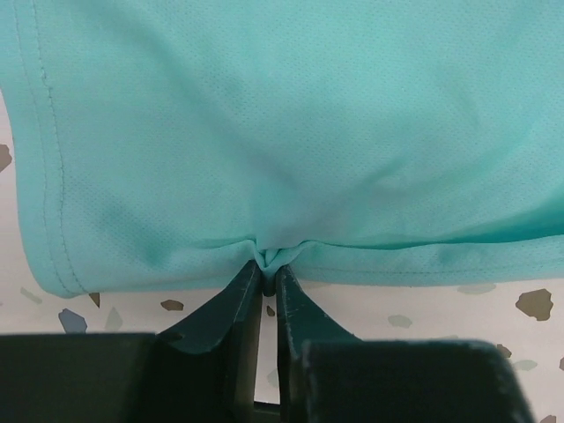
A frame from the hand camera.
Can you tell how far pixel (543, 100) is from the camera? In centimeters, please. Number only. 12.6
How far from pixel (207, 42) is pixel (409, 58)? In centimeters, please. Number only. 7.2
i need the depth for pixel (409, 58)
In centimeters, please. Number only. 12.2
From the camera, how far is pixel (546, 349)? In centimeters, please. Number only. 16.5
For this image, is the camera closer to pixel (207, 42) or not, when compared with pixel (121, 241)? Yes
